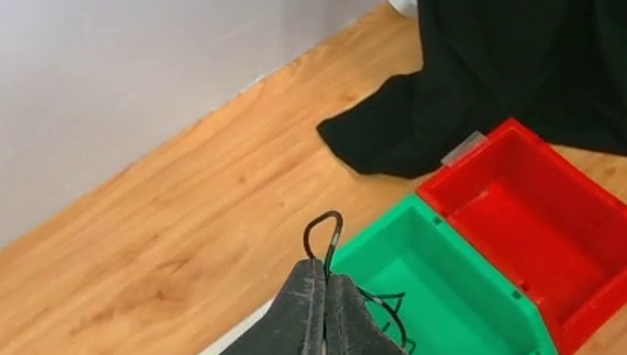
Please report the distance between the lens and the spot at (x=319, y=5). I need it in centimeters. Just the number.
73.6
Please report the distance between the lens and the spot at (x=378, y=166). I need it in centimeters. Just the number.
64.1
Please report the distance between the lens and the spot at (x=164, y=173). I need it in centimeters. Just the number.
69.8
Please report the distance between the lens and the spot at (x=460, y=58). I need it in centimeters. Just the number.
61.7
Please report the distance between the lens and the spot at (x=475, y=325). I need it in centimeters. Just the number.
56.6
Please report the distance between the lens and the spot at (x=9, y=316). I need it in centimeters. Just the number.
62.6
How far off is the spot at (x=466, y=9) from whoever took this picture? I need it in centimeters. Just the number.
59.5
